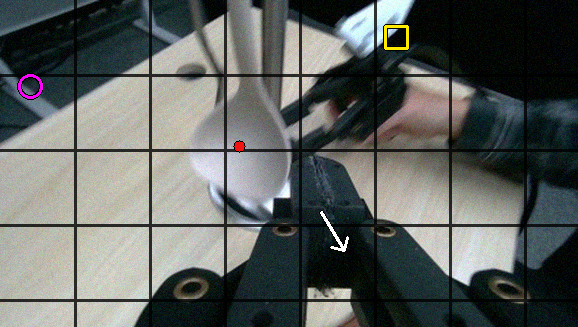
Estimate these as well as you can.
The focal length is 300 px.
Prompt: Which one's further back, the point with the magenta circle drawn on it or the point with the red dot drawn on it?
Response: The point with the magenta circle drawn on it

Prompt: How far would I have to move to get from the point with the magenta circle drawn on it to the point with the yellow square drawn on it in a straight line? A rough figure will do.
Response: 1761 mm

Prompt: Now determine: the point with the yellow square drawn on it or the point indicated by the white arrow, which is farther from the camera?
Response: The point with the yellow square drawn on it

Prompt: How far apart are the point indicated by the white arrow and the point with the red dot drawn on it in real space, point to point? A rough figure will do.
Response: 171 mm

